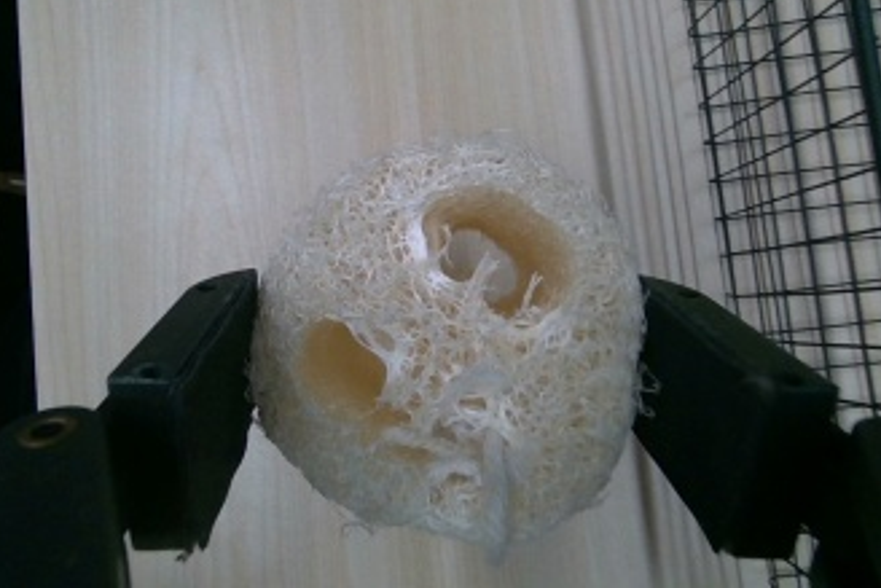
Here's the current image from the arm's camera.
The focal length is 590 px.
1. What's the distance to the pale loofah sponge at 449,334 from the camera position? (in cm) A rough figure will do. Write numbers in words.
eight centimetres
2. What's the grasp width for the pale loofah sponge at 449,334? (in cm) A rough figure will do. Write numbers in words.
six centimetres
